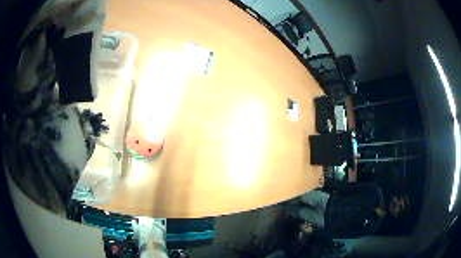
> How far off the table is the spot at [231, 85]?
0 mm
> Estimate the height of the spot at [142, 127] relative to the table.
99 mm
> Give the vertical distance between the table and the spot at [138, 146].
90 mm
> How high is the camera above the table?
520 mm
